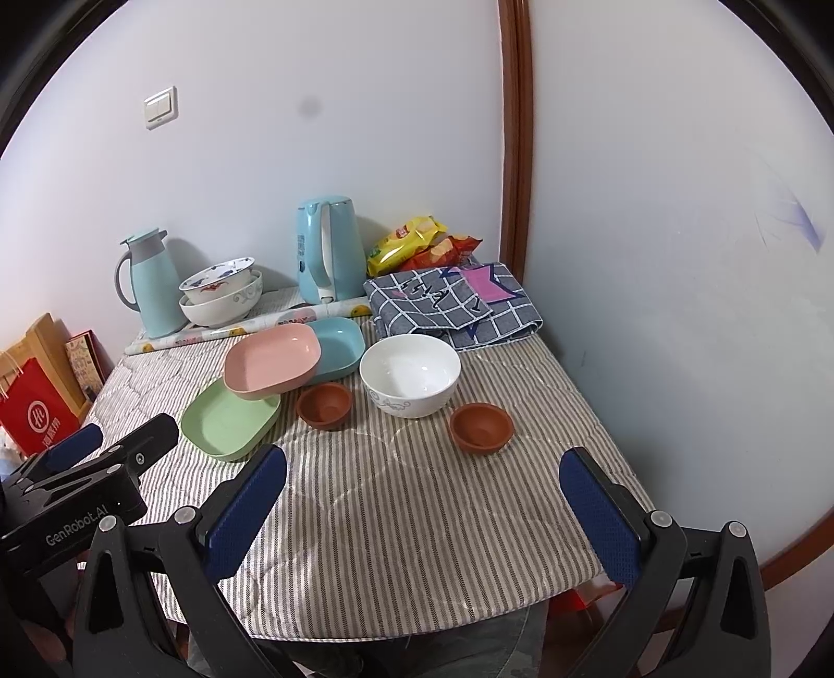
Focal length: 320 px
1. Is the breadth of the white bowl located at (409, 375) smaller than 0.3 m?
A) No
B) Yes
B
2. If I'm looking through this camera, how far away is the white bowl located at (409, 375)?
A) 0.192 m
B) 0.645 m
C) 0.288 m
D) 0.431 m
D
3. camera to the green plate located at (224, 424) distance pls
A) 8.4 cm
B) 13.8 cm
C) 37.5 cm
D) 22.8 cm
C
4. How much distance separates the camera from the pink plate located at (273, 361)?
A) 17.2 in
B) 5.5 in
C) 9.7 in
A
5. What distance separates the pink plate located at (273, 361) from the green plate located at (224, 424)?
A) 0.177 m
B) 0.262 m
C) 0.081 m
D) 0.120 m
D
